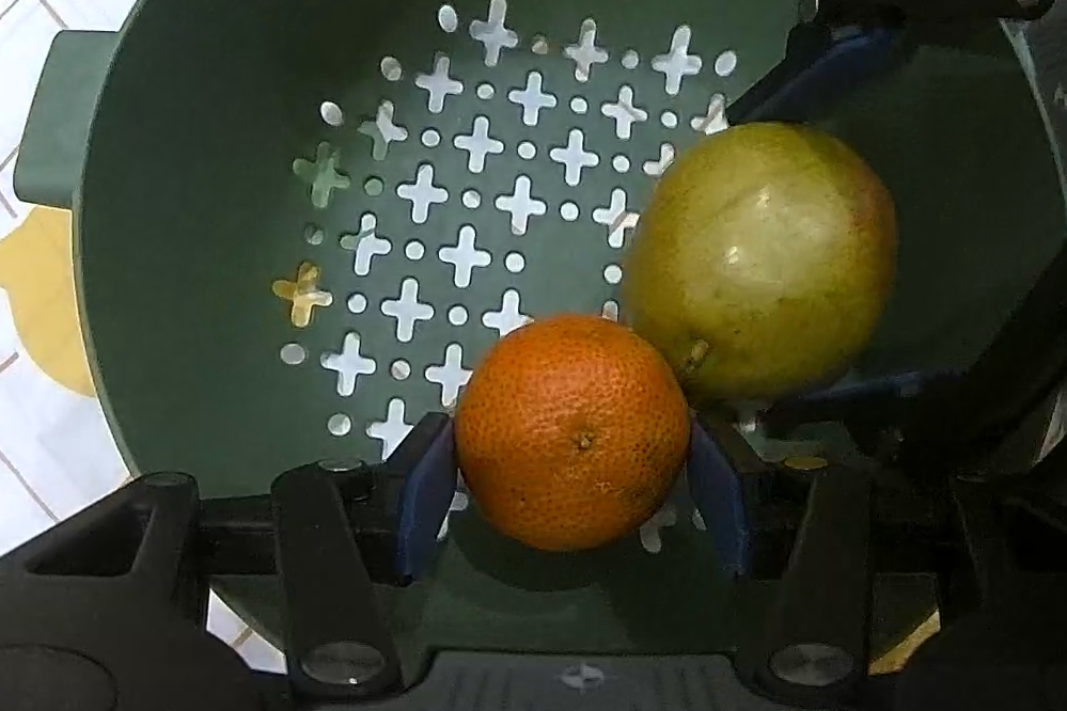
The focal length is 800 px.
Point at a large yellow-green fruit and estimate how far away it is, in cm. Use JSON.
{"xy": [764, 249], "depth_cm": 15.4}
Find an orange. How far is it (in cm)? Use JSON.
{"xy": [574, 417], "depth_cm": 13.3}
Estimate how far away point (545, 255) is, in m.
0.210
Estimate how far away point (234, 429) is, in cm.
13.7
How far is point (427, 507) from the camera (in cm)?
11.5
